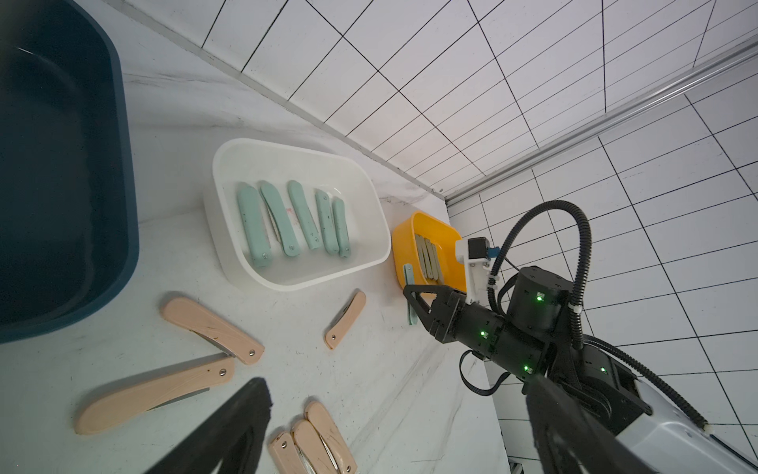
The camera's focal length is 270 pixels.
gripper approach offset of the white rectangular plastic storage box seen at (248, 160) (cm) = 26.2
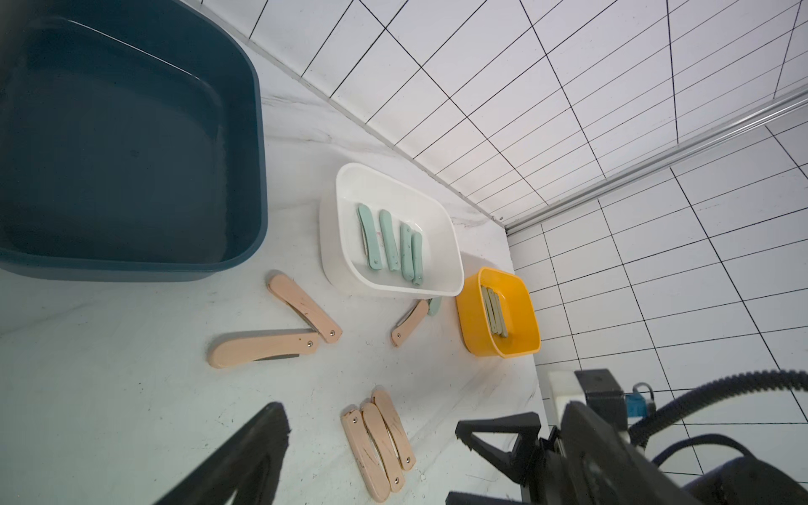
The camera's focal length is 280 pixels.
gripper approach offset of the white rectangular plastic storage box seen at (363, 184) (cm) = 34.7
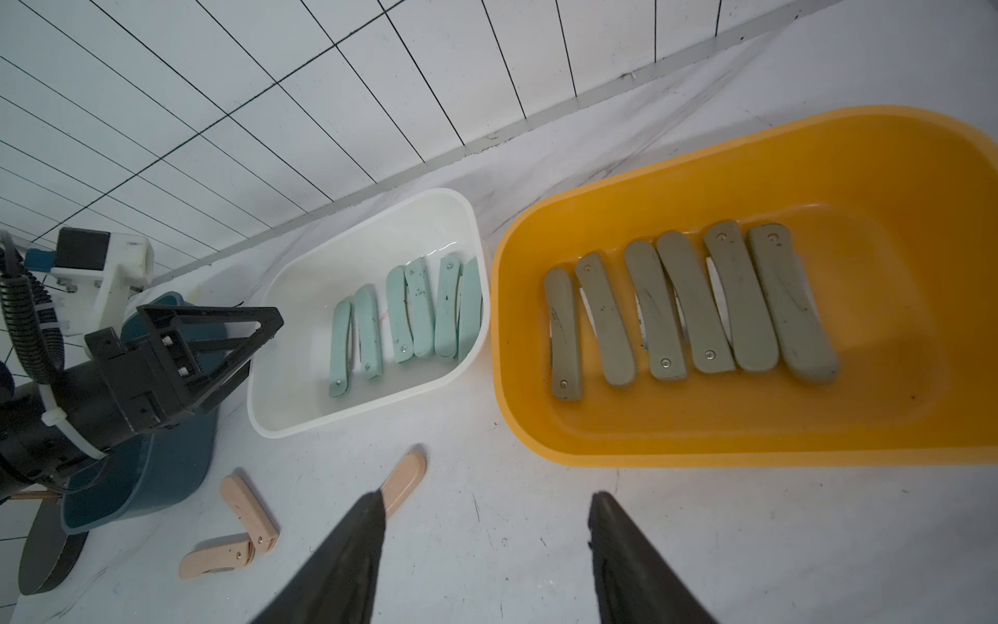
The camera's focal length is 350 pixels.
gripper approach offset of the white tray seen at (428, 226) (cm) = 27.1
